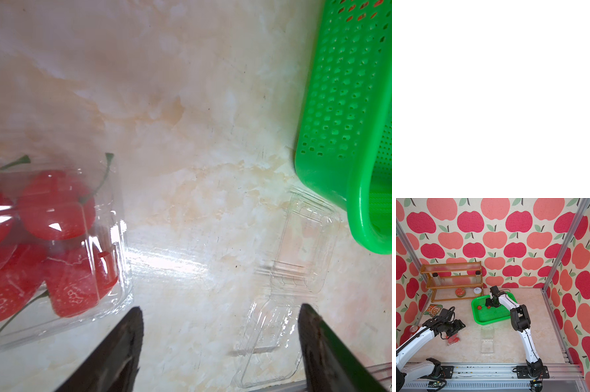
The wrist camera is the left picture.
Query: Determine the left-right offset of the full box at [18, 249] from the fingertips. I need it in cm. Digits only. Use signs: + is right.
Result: -11.1
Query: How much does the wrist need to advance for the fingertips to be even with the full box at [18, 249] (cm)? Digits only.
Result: 3.4
